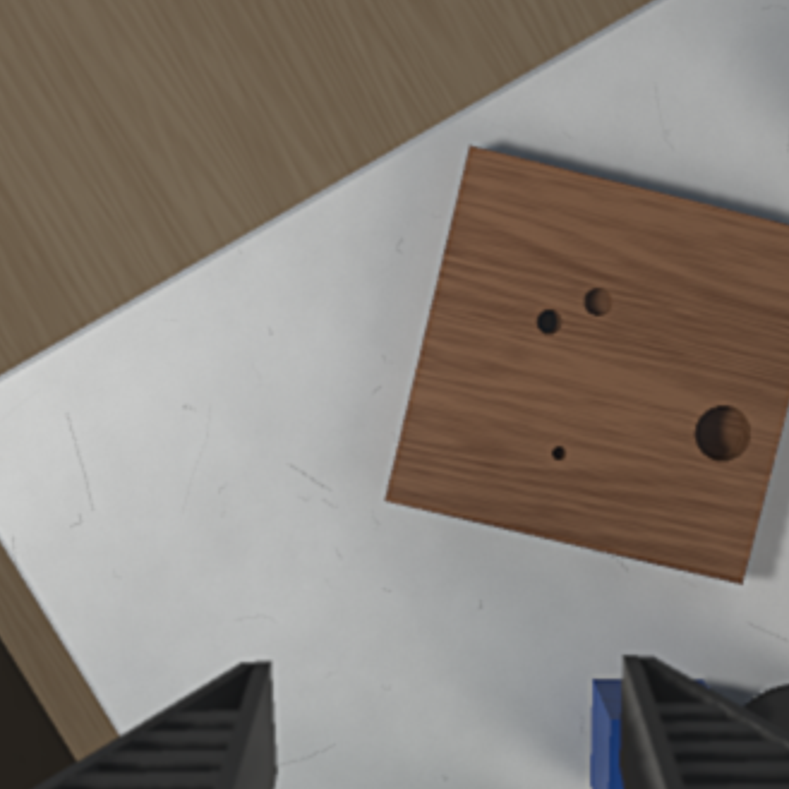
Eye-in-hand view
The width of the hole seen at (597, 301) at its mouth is 0.4 inches.
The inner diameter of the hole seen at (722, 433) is 0.7 inches.
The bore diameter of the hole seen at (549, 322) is 0.3 inches.
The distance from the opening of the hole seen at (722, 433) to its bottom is 0.6 inches.
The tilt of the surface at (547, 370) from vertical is 90°.
